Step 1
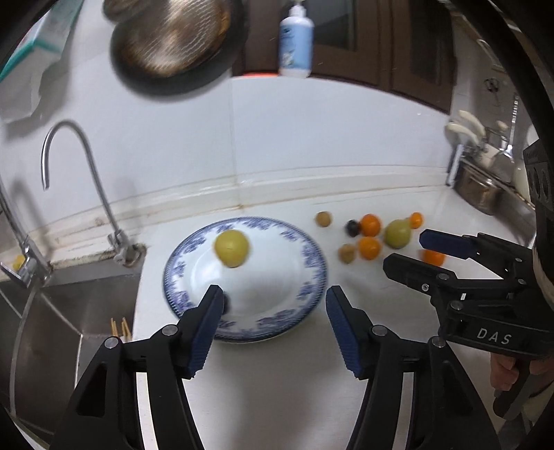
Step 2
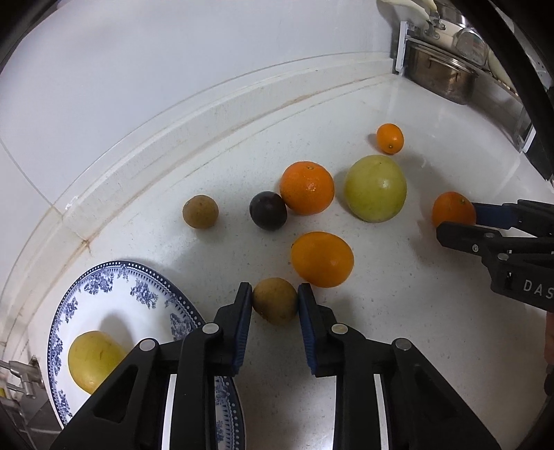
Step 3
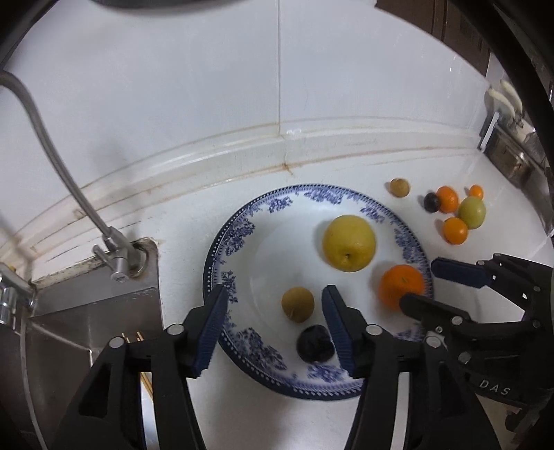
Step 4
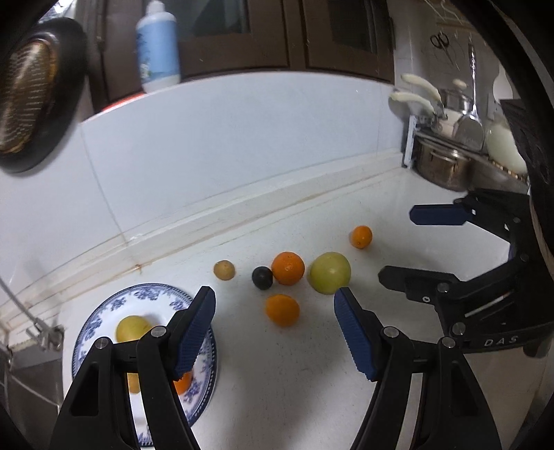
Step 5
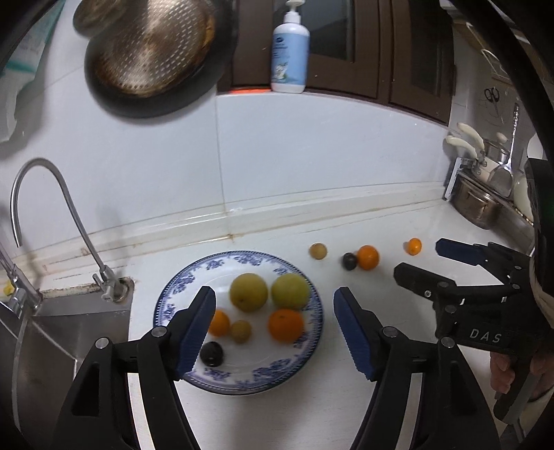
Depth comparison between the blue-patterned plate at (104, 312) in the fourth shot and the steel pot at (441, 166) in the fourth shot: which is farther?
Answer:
the steel pot
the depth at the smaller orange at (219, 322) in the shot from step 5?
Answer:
22.4 cm
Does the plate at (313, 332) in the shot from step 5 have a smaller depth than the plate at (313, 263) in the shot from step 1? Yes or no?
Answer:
yes
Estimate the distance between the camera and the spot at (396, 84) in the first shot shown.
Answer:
39.2 cm
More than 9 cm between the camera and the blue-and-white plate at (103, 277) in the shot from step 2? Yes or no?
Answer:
yes
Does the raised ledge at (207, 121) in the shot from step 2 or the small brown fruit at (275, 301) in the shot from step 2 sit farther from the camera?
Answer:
the raised ledge
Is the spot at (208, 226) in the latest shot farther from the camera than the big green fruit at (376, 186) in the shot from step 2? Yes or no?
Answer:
yes
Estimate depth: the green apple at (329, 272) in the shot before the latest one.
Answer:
22.2 cm
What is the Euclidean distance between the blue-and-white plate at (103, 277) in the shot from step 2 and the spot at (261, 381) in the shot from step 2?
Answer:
15.1 cm
